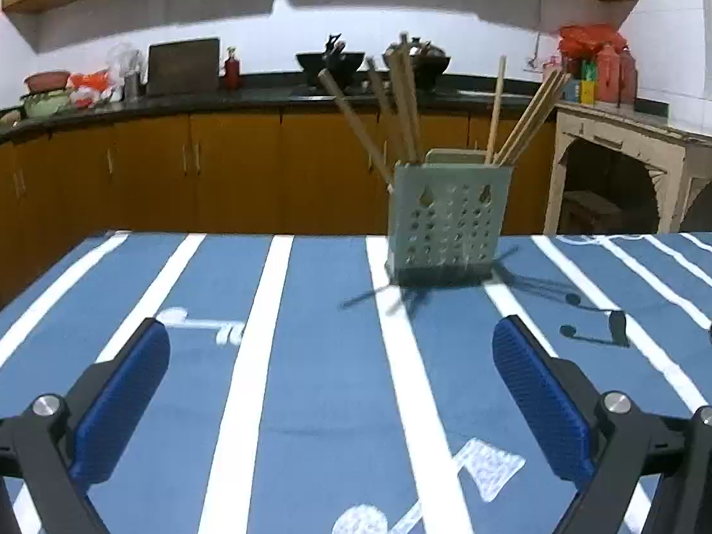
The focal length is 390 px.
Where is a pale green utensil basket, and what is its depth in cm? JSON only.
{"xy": [446, 213], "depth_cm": 42.1}
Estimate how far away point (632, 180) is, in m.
1.47
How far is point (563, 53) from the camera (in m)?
1.85
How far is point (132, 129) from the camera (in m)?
1.52
